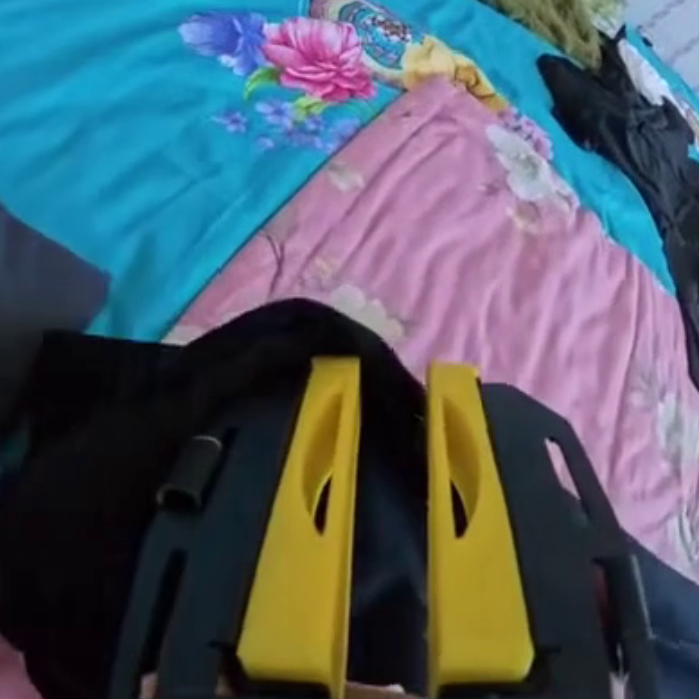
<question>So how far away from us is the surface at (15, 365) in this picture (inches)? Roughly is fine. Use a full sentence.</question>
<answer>The surface at (15, 365) sits 10 inches from the camera.</answer>
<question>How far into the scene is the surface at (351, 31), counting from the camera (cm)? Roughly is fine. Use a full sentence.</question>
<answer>The surface at (351, 31) appears at a camera distance of 55 centimeters.</answer>
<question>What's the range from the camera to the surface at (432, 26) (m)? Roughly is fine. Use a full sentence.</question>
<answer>From the viewpoint of this photo, the surface at (432, 26) is 0.65 meters away.</answer>
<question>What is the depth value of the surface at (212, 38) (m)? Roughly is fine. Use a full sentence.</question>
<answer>Relative to the camera, the surface at (212, 38) sits at a depth of 0.44 meters.</answer>
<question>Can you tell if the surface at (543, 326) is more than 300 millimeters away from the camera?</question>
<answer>yes</answer>
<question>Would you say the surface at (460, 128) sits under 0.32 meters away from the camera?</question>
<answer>no</answer>
